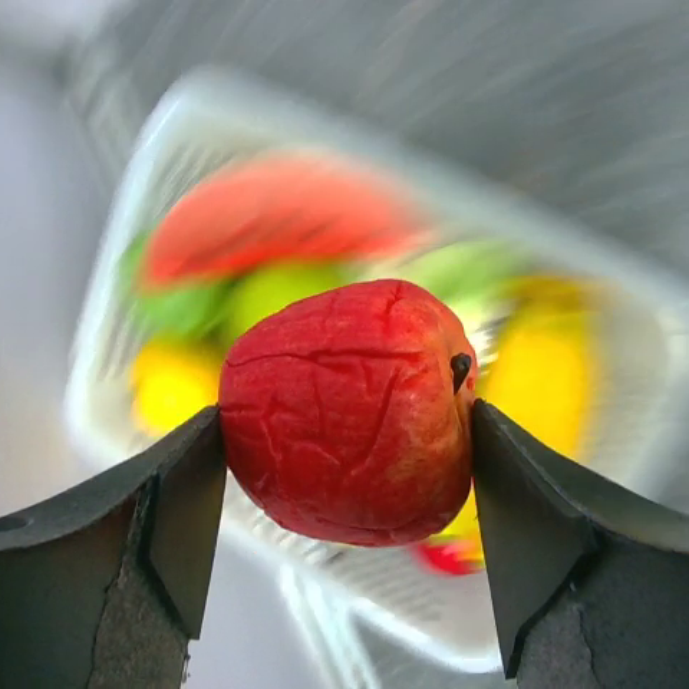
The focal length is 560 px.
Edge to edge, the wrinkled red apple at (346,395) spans six centimetres.
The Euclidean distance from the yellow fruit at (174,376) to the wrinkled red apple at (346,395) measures thirty-one centimetres.
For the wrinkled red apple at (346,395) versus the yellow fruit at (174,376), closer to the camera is the wrinkled red apple.
